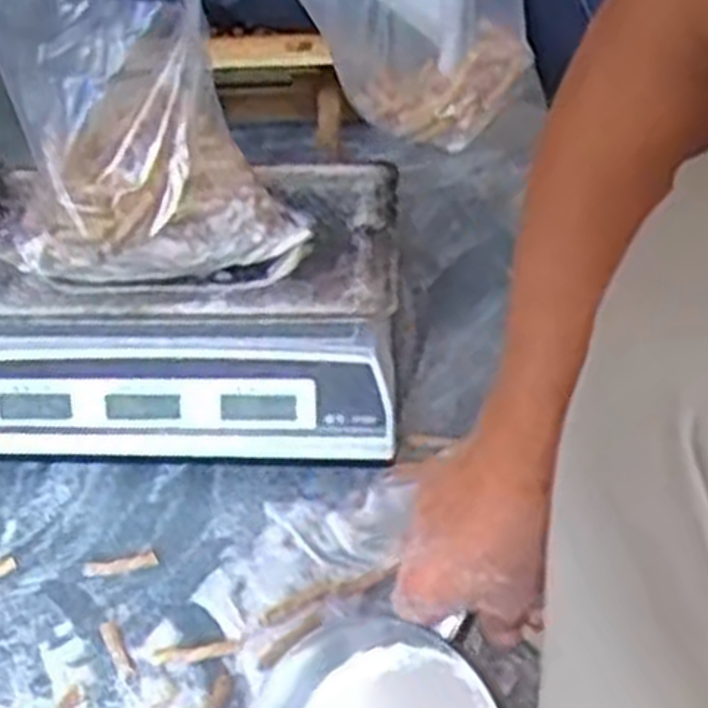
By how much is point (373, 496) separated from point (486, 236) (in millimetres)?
367

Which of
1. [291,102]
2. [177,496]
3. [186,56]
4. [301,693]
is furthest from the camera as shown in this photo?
[291,102]

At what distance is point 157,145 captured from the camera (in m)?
0.753

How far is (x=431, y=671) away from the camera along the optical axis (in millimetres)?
564

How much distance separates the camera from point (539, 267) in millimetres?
434

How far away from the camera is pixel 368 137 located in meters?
1.268

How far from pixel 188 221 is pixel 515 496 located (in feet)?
1.280

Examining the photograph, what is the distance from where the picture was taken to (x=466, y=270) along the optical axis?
3.469ft

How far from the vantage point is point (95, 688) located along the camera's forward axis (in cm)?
66.6

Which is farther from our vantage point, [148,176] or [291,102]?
[291,102]

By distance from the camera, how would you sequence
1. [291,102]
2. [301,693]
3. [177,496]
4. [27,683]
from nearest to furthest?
[301,693]
[27,683]
[177,496]
[291,102]

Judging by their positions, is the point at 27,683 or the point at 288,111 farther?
the point at 288,111

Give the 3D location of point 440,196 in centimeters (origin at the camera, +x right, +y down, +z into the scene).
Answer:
(8.6, -15.8, 118.4)

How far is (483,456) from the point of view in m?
0.482

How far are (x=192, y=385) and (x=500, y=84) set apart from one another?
304 millimetres

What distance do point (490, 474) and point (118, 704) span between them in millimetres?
311

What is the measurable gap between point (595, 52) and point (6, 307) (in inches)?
20.56

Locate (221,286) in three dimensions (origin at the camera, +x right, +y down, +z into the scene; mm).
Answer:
(-95, -48, 825)

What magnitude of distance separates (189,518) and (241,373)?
0.110 m

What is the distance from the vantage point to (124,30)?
0.708 meters

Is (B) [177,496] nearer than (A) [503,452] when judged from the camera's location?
No

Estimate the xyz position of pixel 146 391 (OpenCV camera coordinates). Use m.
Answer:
(-0.147, 0.026, 0.801)

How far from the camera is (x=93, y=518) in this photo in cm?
79.6
